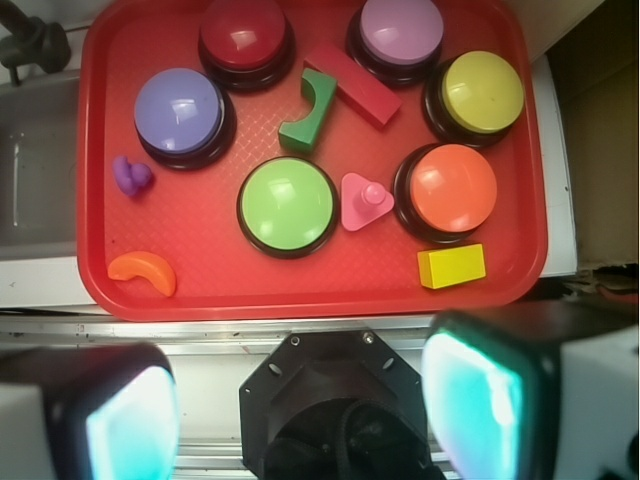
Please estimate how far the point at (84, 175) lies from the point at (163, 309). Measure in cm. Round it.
14 centimeters
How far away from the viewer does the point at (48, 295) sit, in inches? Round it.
11 inches
